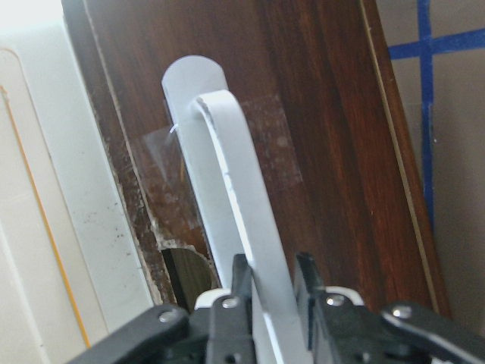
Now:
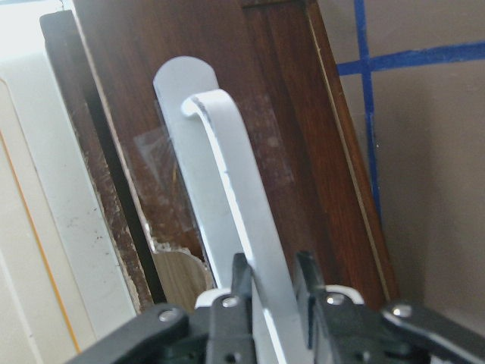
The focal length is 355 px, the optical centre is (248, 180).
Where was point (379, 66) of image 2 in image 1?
[444, 48]
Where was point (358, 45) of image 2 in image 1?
[417, 24]
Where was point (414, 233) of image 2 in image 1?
[473, 240]
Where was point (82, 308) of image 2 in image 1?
[99, 315]
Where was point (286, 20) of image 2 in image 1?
out of view
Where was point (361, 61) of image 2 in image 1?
[420, 43]
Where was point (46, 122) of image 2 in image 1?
[63, 103]
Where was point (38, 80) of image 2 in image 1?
[54, 54]
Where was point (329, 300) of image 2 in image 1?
on the gripper
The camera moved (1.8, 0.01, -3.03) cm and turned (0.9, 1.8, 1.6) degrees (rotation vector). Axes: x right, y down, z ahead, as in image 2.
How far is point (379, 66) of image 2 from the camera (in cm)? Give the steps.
In image 1: (444, 48)
Lens distortion: small
Without the rotation = (444, 48) rotated by (-0.9, -1.8, -1.6) degrees = (425, 51)
Parallax in x = 425 - 379 = 46 px
Pixels from centre = 425 - 248 = 177 px
Depth = (focal length * move right - pixels from centre * move ahead) / parallax = (355 * 1.8 - 177 * (-3.03)) / 46 = (639 - (-536.31)) / 46 = 1175.31 / 46 = 25.6 cm
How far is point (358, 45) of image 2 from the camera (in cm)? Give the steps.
In image 1: (417, 24)
Lens distortion: small
Without the rotation = (417, 24) rotated by (-0.9, -1.8, -1.6) degrees = (398, 28)
Parallax in x = 398 - 358 = 40 px
Pixels from centre = 398 - 248 = 150 px
Depth = (focal length * move right - pixels from centre * move ahead) / parallax = (355 * 1.8 - 150 * (-3.03)) / 40 = (639 - (-454.5)) / 40 = 1093.5 / 40 = 27.3 cm
